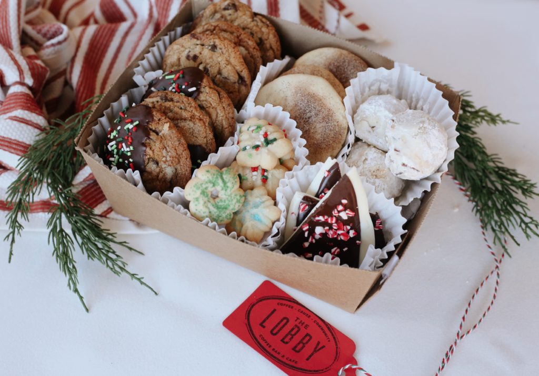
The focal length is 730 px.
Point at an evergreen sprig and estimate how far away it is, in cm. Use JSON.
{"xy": [70, 209], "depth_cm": 55.0}
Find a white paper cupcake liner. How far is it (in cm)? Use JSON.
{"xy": [416, 100], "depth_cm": 60.1}
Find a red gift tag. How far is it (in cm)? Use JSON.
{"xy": [289, 333], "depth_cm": 51.5}
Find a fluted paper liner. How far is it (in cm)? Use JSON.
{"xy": [230, 158], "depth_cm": 55.2}
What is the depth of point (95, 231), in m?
0.542
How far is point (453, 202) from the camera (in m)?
0.604
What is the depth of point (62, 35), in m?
0.655
